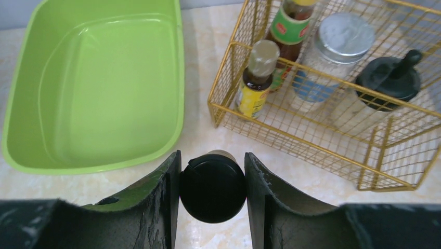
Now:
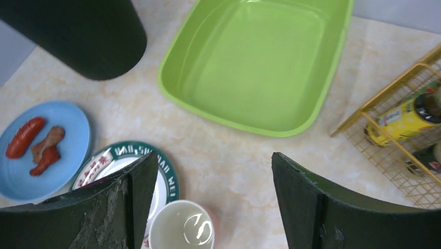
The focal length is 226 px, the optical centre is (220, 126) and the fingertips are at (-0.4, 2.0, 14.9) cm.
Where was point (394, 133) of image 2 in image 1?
[249, 107]
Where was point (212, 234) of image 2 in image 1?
out of view
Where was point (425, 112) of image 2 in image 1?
[252, 84]
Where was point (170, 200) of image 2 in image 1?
out of view
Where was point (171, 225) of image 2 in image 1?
out of view
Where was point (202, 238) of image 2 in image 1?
out of view
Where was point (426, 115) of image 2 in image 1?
[256, 86]
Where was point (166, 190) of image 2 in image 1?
out of view
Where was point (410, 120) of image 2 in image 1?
[249, 94]
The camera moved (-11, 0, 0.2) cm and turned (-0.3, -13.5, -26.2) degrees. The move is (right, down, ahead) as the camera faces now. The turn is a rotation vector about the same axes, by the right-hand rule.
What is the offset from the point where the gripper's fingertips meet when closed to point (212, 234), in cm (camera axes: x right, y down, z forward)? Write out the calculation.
Match in image 1: out of view, so can't triangulate
Depth: about 26.6 cm
Right of the camera: about -0.9 cm
Down from the camera: about 12.9 cm
Offset = (right, down, depth) - fingertips = (-0.9, 12.9, 26.6) - (-0.4, 2.0, 14.9) = (-0.5, 10.9, 11.7) cm
Between the fingers? no
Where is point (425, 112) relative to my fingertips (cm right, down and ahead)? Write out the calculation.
Match in image 1: (252, 84)
Lens distortion: small
Without the rotation = (252, 84) rotated by (0.3, 13.5, 26.2) degrees = (325, 112)
Parallax in x = 325 - 425 = -100 px
Pixels from centre = 325 - 220 = 105 px
Depth = (focal length * move right - pixels from centre * move ahead) / parallax = (226 * (-11) - 105 * 0.2) / (-100) = (-2486 - 21) / (-100) = -2507 / (-100) = 25.1 cm
Right of the camera: about 23.1 cm
Down from the camera: about -1.5 cm
Offset = (right, down, depth) - fingertips = (23.1, -1.5, 25.1) - (-0.4, 2.0, 14.9) = (23.5, -3.5, 10.2) cm
Between the fingers? no
